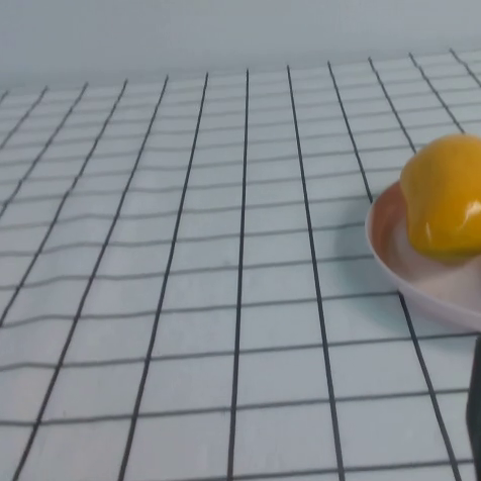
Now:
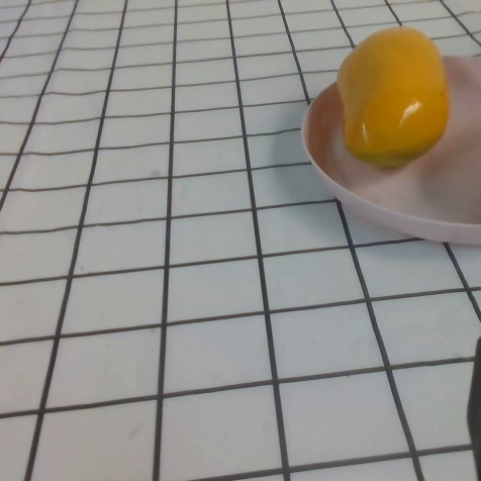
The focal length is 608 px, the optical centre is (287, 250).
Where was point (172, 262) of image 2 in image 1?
[241, 348]
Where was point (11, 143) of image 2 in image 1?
[97, 235]
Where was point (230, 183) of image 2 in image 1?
[297, 274]
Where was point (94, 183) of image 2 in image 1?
[171, 272]
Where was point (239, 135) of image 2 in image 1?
[305, 229]
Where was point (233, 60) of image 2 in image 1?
[299, 159]
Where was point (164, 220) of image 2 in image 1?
[234, 308]
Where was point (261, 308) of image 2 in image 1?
[326, 396]
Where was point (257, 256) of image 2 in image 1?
[322, 344]
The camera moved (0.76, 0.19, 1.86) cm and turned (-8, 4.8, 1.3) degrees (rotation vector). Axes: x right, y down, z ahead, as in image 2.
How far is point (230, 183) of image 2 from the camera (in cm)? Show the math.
Same point in image 1: (297, 274)
Lens distortion: small
Corrected for the turn = (297, 274) rotated by (8, -4.8, -1.3) degrees = (245, 189)
Parallax in x = 245 - 230 = 15 px
Pixels from centre = 245 - 287 = -42 px
Depth = (focal length × move right - pixels from centre × move ahead) / parallax = (608 × 0.76 - (-42) × 1.86) / 15 = (462.08 - (-78.12)) / 15 = 540.2 / 15 = 36.0 cm
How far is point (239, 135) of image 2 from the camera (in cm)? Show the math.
Same point in image 1: (305, 229)
Lens distortion: small
Corrected for the turn = (305, 229) rotated by (8, -4.8, -1.3) degrees = (252, 143)
Parallax in x = 252 - 239 = 13 px
Pixels from centre = 252 - 287 = -35 px
Depth = (focal length × move right - pixels from centre × move ahead) / parallax = (608 × 0.76 - (-35) × 1.86) / 13 = (462.08 - (-65.1)) / 13 = 527.18 / 13 = 40.6 cm
